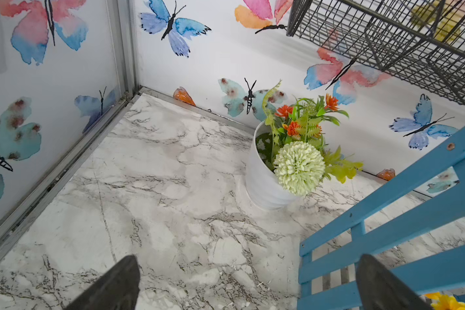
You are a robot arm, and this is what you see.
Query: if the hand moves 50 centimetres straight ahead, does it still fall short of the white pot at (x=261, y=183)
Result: Nope.
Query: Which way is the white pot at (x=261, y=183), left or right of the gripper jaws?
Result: Right.
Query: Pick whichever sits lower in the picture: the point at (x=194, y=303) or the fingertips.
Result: The point at (x=194, y=303).
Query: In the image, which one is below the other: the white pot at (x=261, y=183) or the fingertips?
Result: The fingertips.
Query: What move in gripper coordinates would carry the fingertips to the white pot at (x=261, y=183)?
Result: Right: 2.9 centimetres, then down: 12.6 centimetres, then forward: 21.5 centimetres.
